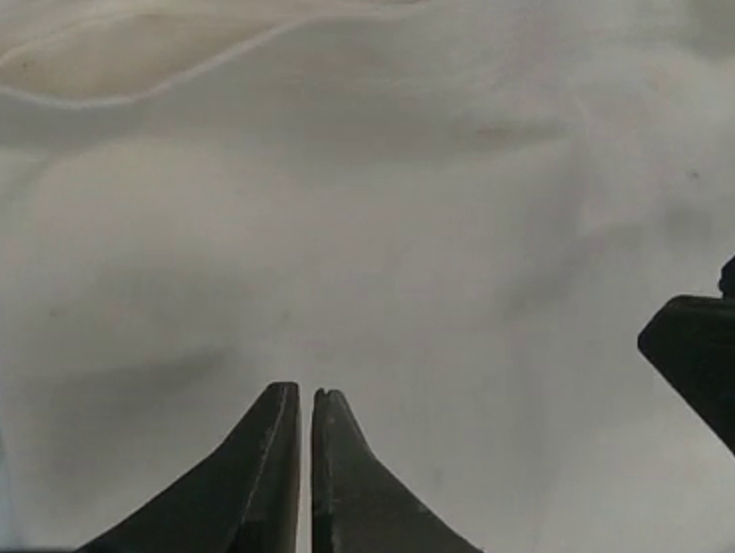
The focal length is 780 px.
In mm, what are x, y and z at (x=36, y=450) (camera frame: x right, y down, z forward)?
(-72, 38, 166)

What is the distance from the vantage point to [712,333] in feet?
0.478

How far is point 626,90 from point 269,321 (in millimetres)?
127

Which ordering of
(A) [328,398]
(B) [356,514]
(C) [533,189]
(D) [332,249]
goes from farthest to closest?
(C) [533,189], (D) [332,249], (A) [328,398], (B) [356,514]

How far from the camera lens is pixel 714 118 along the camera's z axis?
9.87 inches

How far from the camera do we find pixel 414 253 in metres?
0.203

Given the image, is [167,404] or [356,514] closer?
[356,514]

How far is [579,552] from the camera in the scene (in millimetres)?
263

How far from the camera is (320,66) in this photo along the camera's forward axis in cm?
17.3

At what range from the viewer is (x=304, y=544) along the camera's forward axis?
0.077 metres

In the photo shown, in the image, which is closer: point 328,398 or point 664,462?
point 328,398

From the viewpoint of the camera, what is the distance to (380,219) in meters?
0.196

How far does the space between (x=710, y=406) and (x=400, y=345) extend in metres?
0.081

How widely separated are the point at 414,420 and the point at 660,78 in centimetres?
12.6

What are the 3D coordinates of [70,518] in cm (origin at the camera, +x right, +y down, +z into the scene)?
(-6.7, 5.5, 17.3)

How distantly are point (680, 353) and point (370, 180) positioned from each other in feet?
0.269

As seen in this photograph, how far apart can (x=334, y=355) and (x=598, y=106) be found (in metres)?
0.105

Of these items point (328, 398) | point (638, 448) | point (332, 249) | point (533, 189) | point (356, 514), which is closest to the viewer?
point (356, 514)

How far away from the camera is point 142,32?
0.510 feet

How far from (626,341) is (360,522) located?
19.2 cm

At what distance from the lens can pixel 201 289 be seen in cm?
17.4

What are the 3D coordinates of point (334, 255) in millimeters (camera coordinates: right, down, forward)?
(-8, -5, 191)

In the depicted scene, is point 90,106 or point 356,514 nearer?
point 356,514
